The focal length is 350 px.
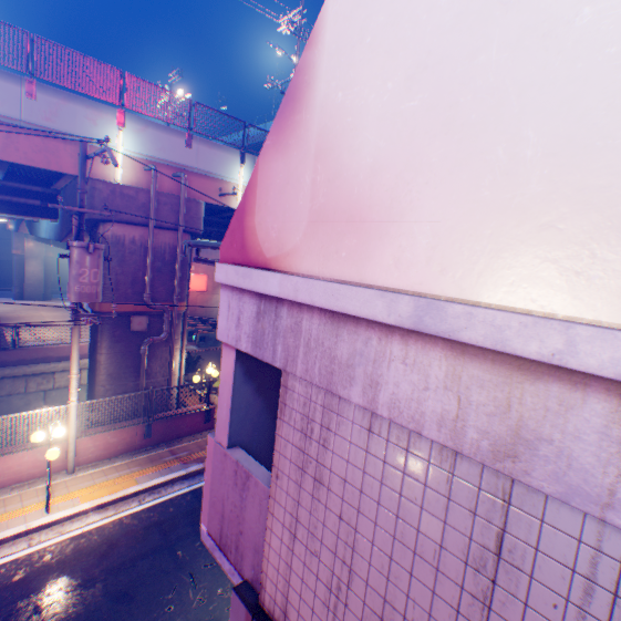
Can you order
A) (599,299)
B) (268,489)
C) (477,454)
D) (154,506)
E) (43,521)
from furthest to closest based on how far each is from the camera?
(154,506), (43,521), (268,489), (477,454), (599,299)

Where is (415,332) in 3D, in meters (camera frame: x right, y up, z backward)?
(0.60, -0.12, -2.02)

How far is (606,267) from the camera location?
1.41 meters

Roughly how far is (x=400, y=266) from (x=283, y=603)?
2.88 m

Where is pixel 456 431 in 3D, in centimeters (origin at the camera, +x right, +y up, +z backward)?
(76, -63, -186)

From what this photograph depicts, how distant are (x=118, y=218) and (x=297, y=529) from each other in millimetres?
12475

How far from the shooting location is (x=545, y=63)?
153 cm

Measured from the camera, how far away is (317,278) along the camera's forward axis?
2.61 metres

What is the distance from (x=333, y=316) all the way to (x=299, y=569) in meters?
2.01

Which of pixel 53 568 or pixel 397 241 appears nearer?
pixel 397 241

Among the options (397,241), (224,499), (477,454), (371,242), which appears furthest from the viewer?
(224,499)

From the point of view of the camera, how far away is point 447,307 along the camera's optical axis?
1797 millimetres

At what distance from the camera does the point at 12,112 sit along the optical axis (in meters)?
10.5

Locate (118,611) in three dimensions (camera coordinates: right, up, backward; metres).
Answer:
(-3.95, -6.20, -7.62)

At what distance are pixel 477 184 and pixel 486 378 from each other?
0.97 metres

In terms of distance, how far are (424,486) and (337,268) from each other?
1.43 metres

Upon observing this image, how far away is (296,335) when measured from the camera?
9.07ft

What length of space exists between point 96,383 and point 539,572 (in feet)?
47.7

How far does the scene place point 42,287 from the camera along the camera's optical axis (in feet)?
118

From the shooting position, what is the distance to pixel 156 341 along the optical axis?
45.2 feet

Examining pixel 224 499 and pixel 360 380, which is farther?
pixel 224 499

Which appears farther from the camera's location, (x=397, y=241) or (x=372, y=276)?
(x=372, y=276)

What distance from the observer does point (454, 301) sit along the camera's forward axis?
1866 millimetres
